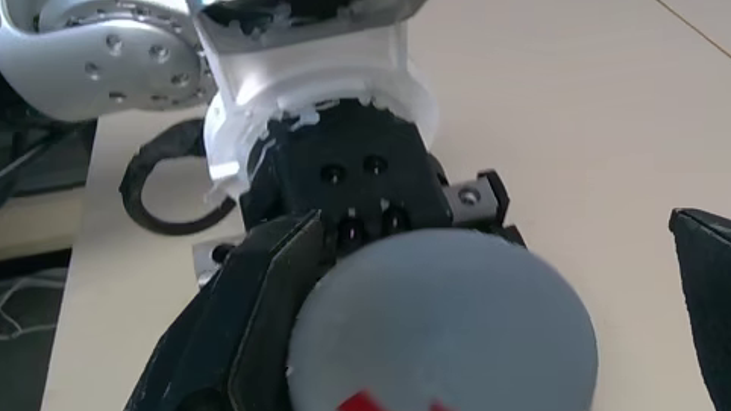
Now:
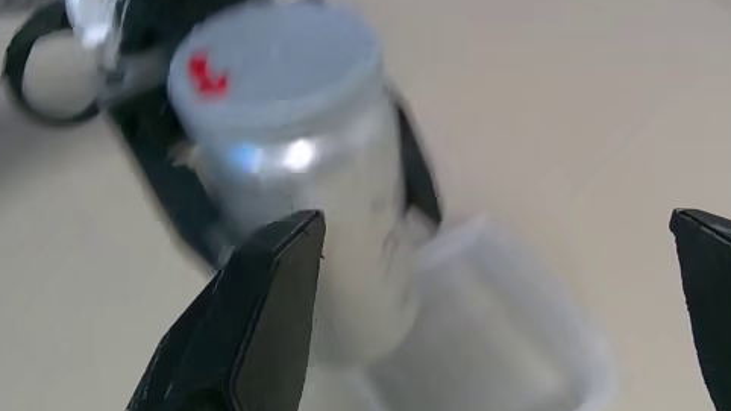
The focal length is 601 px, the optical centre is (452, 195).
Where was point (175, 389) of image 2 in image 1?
on the gripper
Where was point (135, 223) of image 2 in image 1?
hidden
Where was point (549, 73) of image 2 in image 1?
hidden
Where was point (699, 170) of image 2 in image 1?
out of view
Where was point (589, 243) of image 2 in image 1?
out of view
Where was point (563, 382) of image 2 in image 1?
out of view
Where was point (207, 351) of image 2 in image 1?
on the gripper
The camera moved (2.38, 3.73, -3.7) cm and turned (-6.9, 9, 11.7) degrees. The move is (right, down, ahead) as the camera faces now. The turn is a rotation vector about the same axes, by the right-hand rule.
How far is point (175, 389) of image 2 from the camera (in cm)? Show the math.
Match in image 1: it moves with the camera, so can't triangulate
Estimated depth ≈ 7.5 cm
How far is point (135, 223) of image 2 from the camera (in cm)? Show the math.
Match in image 1: hidden, so can't triangulate
Estimated depth ≈ 38.1 cm
